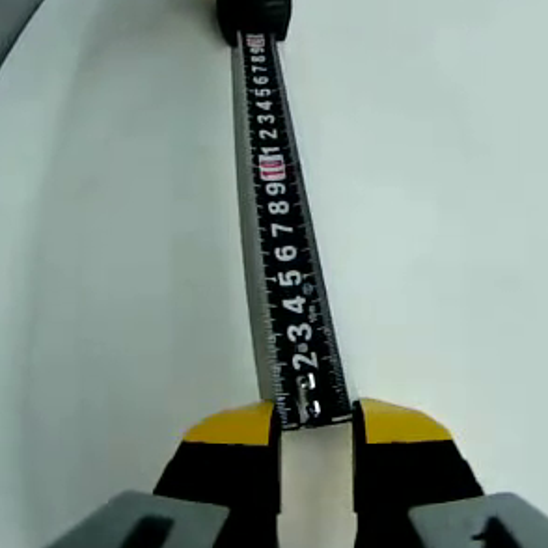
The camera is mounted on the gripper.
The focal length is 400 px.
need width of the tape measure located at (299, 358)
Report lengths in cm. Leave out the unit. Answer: 2.8
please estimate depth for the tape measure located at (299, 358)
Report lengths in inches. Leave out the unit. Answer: 4.8
